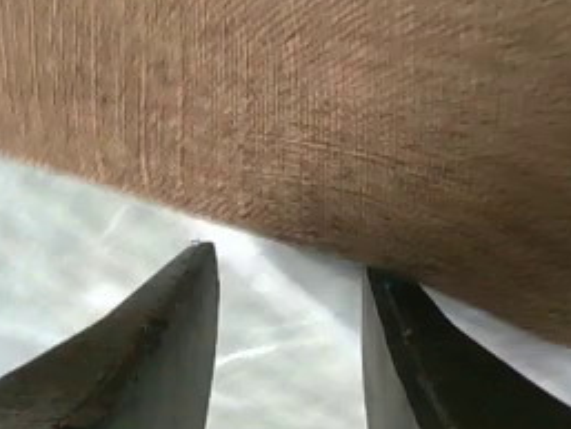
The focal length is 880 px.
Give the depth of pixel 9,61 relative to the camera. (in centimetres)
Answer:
Pixel 9,61 is at a depth of 15.6 centimetres.
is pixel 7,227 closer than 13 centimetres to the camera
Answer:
No
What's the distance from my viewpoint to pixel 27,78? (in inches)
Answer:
The estimated depth of pixel 27,78 from the camera is 6.2 inches.
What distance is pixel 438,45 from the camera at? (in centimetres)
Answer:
Along the camera's viewing axis, pixel 438,45 is 10.9 centimetres out.
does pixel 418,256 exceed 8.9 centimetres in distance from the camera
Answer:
Yes
